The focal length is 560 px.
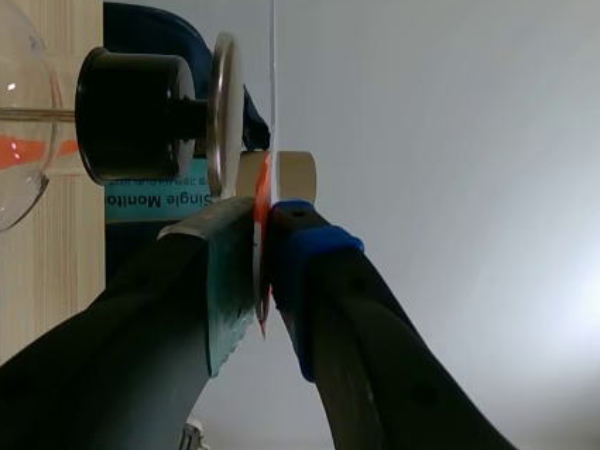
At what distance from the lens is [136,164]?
0.503ft

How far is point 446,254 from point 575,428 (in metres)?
1.440

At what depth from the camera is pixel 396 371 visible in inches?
2.79

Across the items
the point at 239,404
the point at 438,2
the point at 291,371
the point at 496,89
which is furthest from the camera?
the point at 239,404

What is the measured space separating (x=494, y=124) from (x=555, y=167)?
0.197m

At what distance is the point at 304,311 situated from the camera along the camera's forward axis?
103 millimetres

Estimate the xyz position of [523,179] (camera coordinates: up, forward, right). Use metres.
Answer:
(0.100, 1.196, 0.492)

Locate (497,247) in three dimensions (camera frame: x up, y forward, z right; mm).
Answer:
(-57, 1385, 501)

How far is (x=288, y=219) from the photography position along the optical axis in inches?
4.60

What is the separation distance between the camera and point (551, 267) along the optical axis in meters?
1.446

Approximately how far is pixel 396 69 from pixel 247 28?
10.78 inches

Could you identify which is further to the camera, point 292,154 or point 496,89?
point 496,89

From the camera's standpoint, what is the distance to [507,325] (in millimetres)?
1677

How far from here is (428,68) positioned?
0.983 m

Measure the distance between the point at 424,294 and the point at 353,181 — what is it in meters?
0.511

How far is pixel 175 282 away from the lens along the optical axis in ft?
0.297

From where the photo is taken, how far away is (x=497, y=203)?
4.121ft

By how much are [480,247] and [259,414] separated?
50.36 inches

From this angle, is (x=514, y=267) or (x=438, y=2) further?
(x=514, y=267)

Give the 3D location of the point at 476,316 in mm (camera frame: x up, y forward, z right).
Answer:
(-274, 1644, 528)

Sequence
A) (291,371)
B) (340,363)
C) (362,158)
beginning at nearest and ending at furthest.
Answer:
1. (340,363)
2. (362,158)
3. (291,371)

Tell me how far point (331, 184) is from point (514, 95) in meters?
0.421

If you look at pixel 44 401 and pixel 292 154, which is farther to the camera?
pixel 292 154
